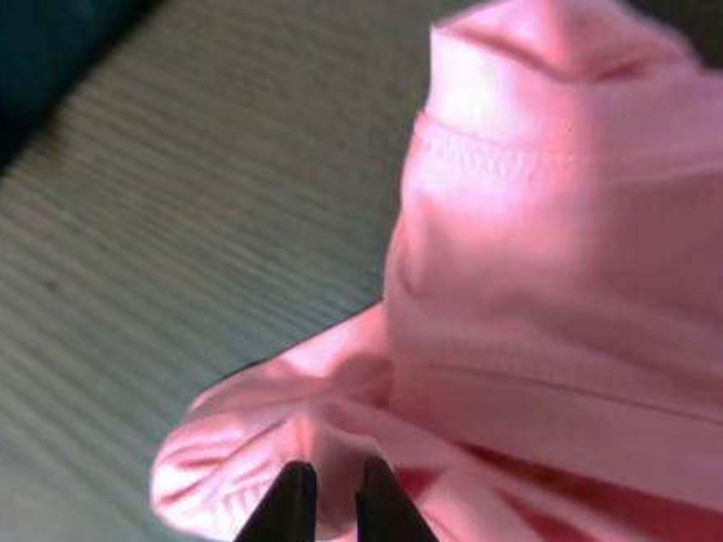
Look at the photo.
For a person standing where the camera is and facing the same way, which hand, right or left, is nearer to the pink cloth @ (588, 378)?
A: left
B: right
-> B: right
After exchanging the two side halves of this picture, would the left half contain the part of the pink cloth @ (588, 378)?
A: yes
B: no
-> A: yes
